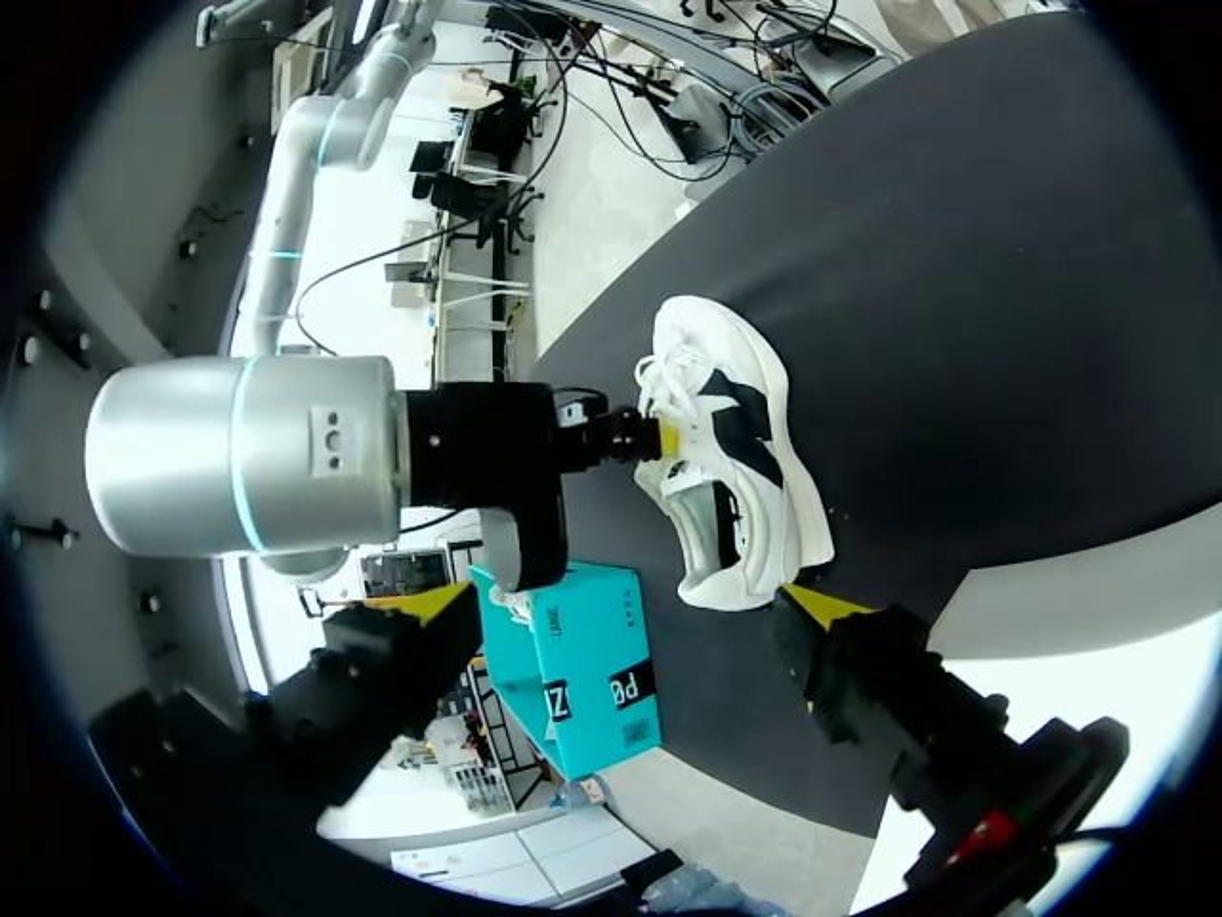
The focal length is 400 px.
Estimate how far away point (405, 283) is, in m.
3.093
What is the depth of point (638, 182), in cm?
175.4
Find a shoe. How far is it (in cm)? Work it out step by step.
Pixel: (715, 383)
Edge pixels: (635, 474), (788, 431)
Span in pixels = sqrt((788 - 635)^2 + (474 - 431)^2) = 159 px
Real span: about 13.0 cm
Distance from the camera = focal length * real span / span in pixels = 400 * 13.0 / 159 = 32.7 cm
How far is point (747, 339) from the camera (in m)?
0.317
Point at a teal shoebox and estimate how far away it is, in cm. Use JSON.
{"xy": [569, 673], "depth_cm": 44.0}
